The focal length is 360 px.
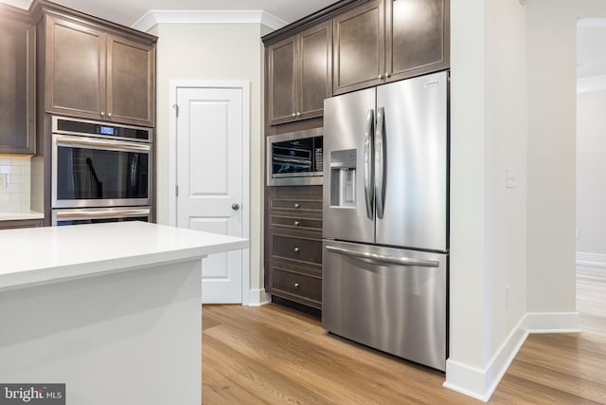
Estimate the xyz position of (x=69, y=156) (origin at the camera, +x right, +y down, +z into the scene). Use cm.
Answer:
(-194, -39, 296)

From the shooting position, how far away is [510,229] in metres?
2.38

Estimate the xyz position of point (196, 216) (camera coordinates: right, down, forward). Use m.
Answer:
(-1.02, 0.14, 3.41)

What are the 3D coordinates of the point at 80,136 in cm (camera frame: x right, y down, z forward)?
(-189, -56, 301)

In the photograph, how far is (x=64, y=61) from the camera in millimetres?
2949

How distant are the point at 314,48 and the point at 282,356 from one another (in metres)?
2.41

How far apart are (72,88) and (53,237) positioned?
85.2 inches

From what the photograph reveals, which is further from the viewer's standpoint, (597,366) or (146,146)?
(146,146)

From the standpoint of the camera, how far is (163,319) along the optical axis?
1285mm

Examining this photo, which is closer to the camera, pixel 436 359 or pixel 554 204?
pixel 436 359

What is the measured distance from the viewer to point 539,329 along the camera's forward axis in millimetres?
2826

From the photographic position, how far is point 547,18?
2.81 meters

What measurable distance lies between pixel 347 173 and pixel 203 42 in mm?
1992

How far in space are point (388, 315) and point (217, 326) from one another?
1.39m

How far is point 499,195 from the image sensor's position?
2.10 m

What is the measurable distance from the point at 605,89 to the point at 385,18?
4.78 meters

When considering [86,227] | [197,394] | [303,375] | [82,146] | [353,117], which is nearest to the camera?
[197,394]

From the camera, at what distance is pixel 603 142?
519 centimetres

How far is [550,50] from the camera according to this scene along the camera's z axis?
282 cm

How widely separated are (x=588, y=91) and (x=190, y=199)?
599 cm

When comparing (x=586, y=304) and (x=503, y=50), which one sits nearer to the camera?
(x=503, y=50)

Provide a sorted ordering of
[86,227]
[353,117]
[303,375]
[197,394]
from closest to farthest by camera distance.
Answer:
[197,394] < [86,227] < [303,375] < [353,117]

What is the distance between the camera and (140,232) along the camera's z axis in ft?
5.00
